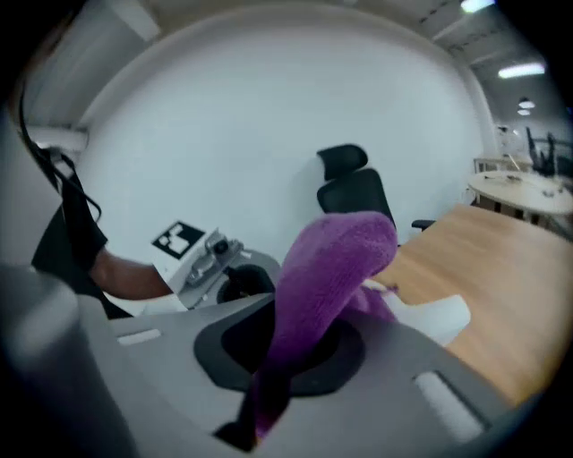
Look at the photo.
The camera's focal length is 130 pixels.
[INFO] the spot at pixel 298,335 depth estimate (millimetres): 69
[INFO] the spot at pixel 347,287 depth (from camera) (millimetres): 68
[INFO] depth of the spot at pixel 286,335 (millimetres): 72
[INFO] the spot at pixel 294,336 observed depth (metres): 0.07
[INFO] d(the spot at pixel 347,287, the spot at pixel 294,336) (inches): 2
